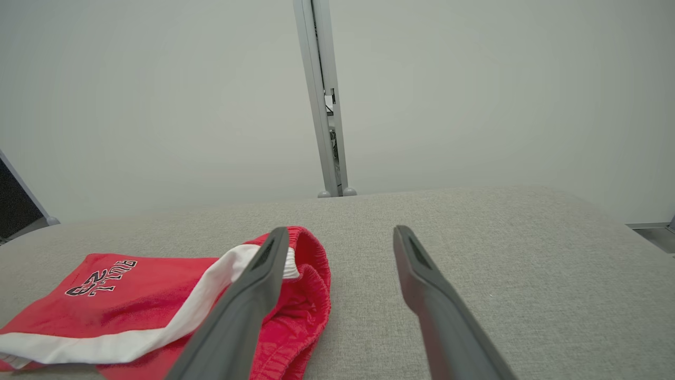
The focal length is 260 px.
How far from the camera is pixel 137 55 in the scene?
0.60 metres

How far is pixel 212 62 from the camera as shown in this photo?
59.6 centimetres

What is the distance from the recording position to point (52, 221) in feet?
2.83

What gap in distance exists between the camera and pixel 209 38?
1.874 ft

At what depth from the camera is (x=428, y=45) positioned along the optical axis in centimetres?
55.4

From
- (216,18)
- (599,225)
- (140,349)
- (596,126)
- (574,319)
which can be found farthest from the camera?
(596,126)

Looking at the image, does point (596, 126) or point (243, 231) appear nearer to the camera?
point (243, 231)

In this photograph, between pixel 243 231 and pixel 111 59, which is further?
pixel 111 59

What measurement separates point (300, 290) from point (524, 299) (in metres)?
0.20

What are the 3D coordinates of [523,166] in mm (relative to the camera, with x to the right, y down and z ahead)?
(488, -115, 668)

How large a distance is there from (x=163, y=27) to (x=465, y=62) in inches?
26.56

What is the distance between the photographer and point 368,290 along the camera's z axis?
0.25 metres

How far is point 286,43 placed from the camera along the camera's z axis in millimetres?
570

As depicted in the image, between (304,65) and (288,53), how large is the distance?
0.141 ft

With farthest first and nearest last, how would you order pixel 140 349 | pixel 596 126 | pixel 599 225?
1. pixel 596 126
2. pixel 599 225
3. pixel 140 349

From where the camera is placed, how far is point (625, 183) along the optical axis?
663 mm

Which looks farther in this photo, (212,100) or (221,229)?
(212,100)

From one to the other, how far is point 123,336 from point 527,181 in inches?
33.54

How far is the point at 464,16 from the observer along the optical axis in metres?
0.52

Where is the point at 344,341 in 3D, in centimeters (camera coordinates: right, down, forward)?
(0.7, 10.5, 20.9)

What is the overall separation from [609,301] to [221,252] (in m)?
0.40

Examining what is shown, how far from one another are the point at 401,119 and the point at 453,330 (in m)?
0.64

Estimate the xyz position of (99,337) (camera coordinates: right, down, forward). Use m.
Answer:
(-0.186, 0.100, 0.198)
